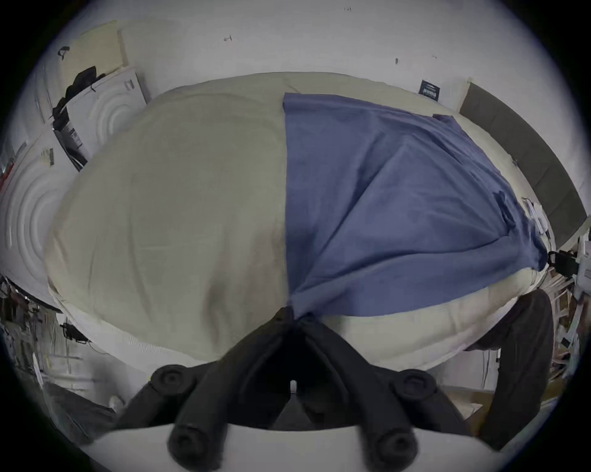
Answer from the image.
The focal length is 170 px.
Find the distance between point [367, 285] and the camera.
=> 157 millimeters
From the camera's point of view, is point [224, 113] more than 100 millimeters away?
=> yes
Give me the range from the camera to point [324, 86].
=> 418 millimeters
i need the depth for point [353, 143]
=> 224 millimeters
farther from camera: point [237, 116] or point [378, 249]?
=> point [237, 116]
